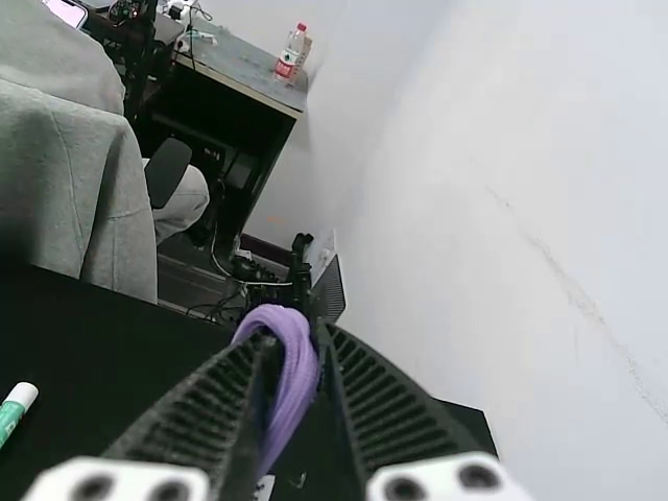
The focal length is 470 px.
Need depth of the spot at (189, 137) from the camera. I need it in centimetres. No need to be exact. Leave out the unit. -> 193
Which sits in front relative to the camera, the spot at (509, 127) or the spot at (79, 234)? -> spot at (79, 234)
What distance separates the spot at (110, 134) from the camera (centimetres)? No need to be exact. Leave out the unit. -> 55
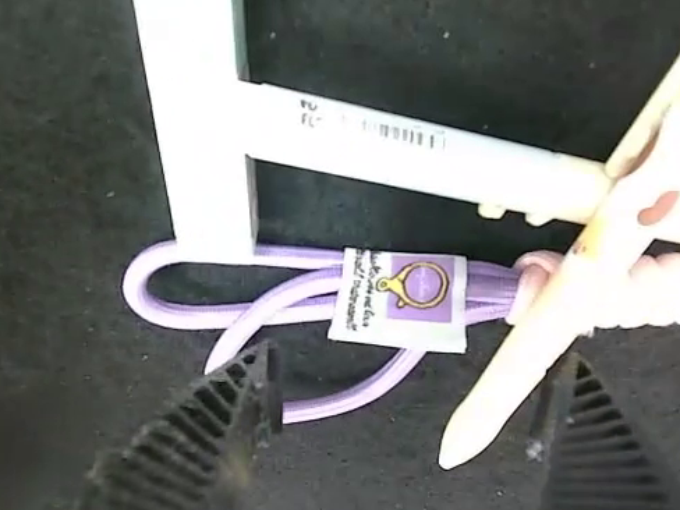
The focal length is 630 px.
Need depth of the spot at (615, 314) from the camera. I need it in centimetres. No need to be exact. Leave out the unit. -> 14
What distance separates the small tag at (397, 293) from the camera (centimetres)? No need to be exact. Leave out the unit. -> 15
